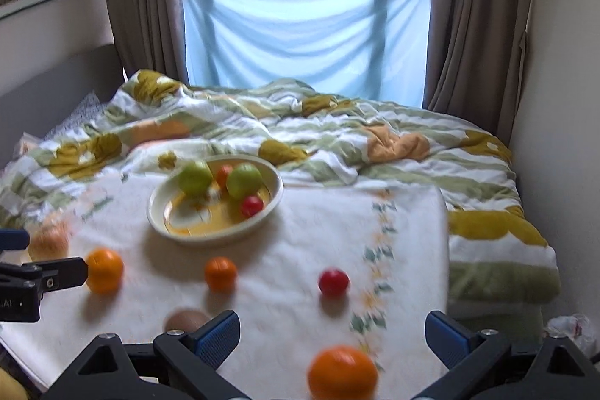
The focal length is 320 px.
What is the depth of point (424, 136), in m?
0.946
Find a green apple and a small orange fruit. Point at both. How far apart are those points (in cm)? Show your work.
Green apple: at (244, 181), depth: about 40.9 cm
Small orange fruit: at (220, 270), depth: about 31.5 cm
Gap across the image: about 11.1 cm
Depth gap = 40.9 - 31.5 = 9.4 cm
Distance = sqrt(gap across the image^2 + depth gap^2) = sqrt(11.1^2 + 9.4^2) = 14.5 cm
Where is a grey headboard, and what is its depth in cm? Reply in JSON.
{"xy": [103, 70], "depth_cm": 119.7}
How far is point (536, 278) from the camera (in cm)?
47.5
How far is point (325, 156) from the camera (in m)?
0.787
